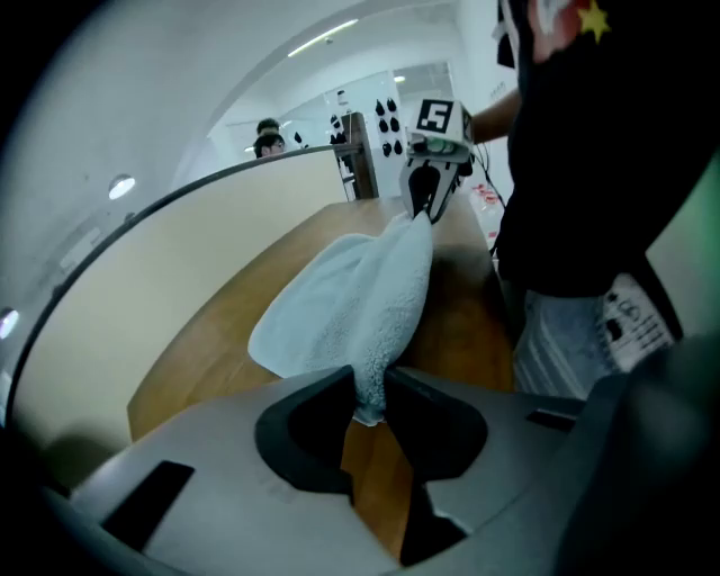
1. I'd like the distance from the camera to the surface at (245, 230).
Its depth is about 42.9 cm.
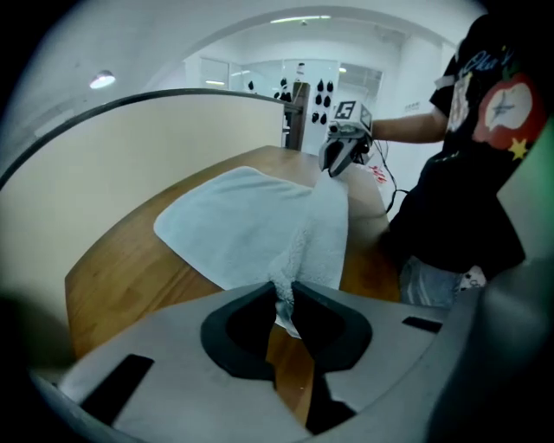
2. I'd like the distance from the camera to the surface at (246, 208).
Its depth is about 26.5 cm.
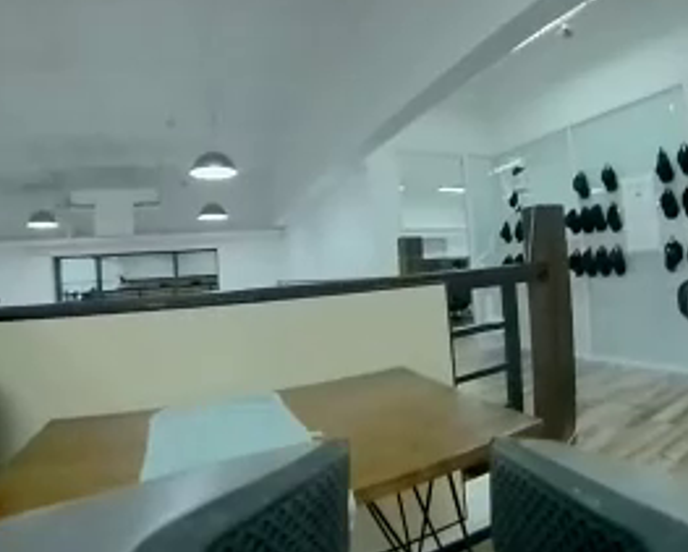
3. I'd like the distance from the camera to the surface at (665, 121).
Its depth is about 236.6 cm.
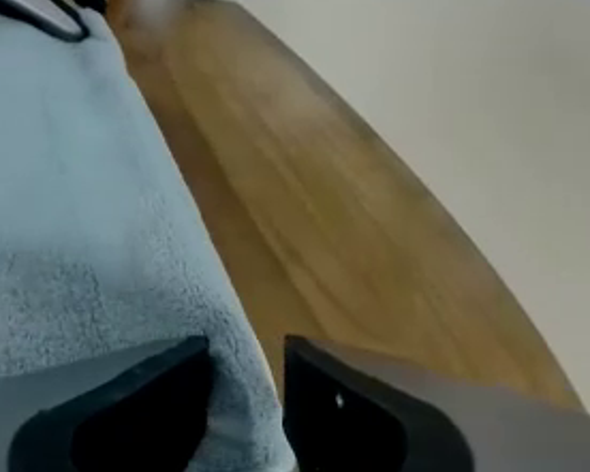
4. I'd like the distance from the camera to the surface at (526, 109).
Its depth is about 25.6 cm.
